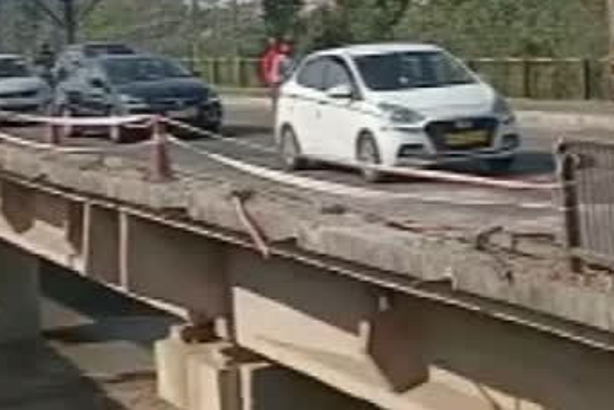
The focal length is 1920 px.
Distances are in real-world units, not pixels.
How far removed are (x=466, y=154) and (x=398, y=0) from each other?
149 feet

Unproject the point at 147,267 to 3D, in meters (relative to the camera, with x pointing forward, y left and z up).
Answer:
(19.13, 1.57, -0.62)

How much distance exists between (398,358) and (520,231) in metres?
2.26

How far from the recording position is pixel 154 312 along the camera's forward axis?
3610 cm

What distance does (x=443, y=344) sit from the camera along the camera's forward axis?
12.8m

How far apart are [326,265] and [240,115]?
984 inches

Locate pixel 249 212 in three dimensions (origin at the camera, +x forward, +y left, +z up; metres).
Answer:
(15.10, 0.45, -0.06)

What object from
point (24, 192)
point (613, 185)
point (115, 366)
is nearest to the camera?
point (613, 185)

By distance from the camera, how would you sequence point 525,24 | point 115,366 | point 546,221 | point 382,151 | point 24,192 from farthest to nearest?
point 525,24 → point 115,366 → point 24,192 → point 382,151 → point 546,221

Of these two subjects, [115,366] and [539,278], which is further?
[115,366]

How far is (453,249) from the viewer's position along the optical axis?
11.3 meters

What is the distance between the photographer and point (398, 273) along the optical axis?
12.1 m

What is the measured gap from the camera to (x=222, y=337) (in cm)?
1794

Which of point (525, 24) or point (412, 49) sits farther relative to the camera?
point (525, 24)

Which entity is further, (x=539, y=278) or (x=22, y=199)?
(x=22, y=199)

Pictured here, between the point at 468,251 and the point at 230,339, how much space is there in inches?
271

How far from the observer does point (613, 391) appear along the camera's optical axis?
10.3 metres

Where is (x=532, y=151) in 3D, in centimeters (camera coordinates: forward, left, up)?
(2268, -267, 63)

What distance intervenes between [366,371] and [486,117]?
19.6 ft

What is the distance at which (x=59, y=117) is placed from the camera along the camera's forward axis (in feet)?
102

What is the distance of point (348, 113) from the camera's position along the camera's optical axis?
19787 millimetres

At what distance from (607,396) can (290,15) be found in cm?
5688

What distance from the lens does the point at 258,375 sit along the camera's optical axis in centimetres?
1716
